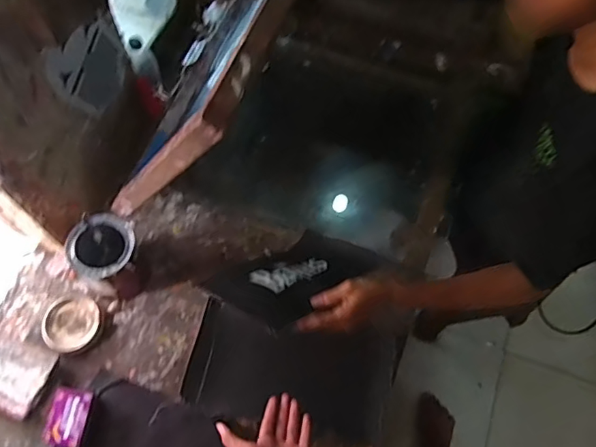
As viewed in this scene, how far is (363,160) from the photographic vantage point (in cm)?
126.8

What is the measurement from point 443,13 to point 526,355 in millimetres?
1015

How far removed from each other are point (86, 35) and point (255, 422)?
72.6 centimetres

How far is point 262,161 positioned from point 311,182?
5.42 inches

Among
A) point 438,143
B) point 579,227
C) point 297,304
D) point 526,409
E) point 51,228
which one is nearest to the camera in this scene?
point 297,304

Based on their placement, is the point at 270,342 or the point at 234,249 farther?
the point at 234,249

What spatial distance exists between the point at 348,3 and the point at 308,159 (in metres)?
0.38

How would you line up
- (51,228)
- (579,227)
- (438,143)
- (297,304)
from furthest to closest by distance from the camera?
1. (438,143)
2. (579,227)
3. (51,228)
4. (297,304)

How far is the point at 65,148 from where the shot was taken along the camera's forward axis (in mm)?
904

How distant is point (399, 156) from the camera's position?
1.24 meters

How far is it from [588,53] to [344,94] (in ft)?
1.93

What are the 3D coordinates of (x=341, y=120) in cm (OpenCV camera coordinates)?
(10.9, -25.7, 125.5)

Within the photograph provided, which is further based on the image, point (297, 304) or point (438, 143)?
point (438, 143)

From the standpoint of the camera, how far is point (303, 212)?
1.31 meters

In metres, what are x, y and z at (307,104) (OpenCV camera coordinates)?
(0.024, -0.295, 1.248)

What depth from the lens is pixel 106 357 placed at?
889mm

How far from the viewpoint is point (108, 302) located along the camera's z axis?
0.93 meters

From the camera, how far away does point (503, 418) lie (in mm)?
1458

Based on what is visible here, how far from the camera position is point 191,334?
0.92 m

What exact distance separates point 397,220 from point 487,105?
342mm

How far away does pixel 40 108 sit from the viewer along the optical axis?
0.83 meters

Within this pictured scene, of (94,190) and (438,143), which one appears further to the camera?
(438,143)

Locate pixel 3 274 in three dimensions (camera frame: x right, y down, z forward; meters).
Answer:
(-1.273, 0.219, 2.177)
